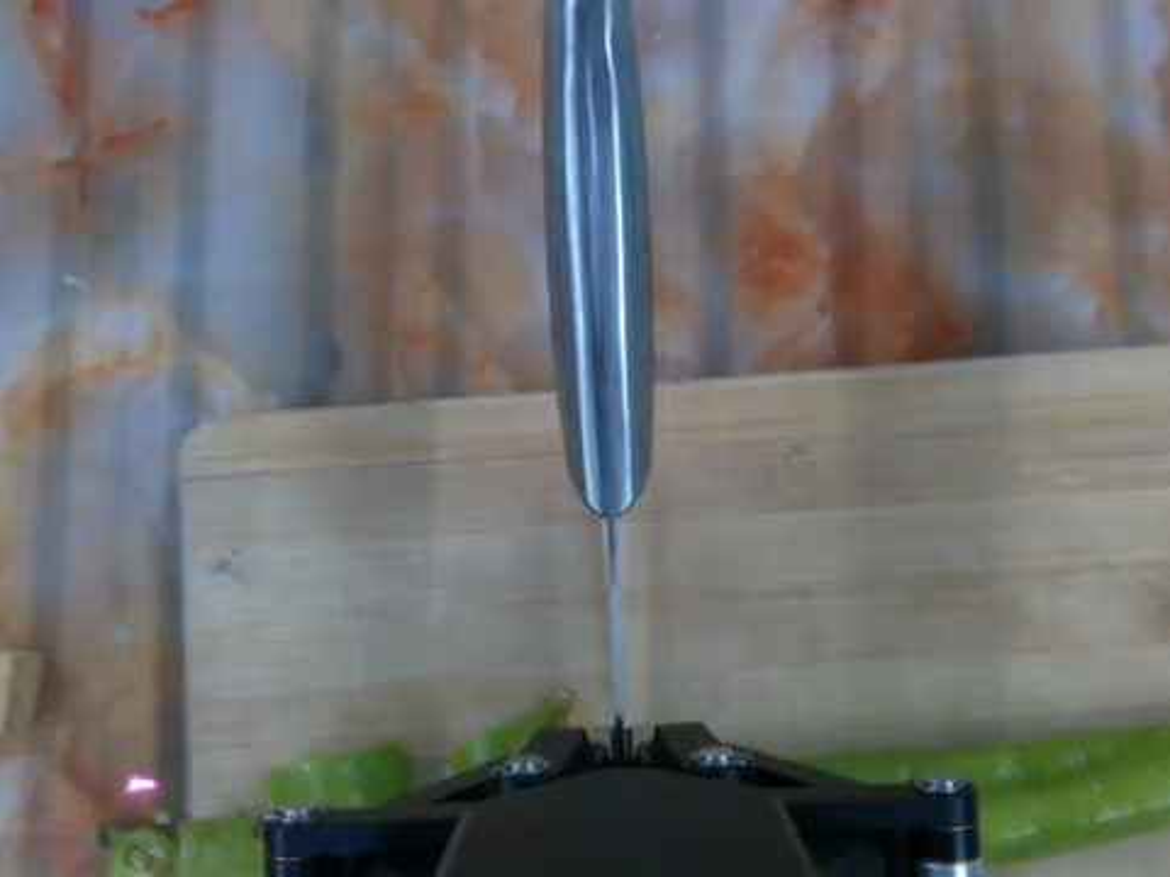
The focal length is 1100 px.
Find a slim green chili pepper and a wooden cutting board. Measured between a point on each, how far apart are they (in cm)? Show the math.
Slim green chili pepper: at (347, 780), depth ≈ 28.7 cm
Wooden cutting board: at (966, 551), depth ≈ 29.7 cm
Offset across the image ≈ 17.4 cm
Depth offset = 29.7 - 28.7 = 1.0 cm
Distance = √(offset across the image² + depth offset²) = √(17.4² + 1.0²) = 17.4 cm
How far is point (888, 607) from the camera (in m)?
0.297
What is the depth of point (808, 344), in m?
0.325
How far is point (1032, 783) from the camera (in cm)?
27.3
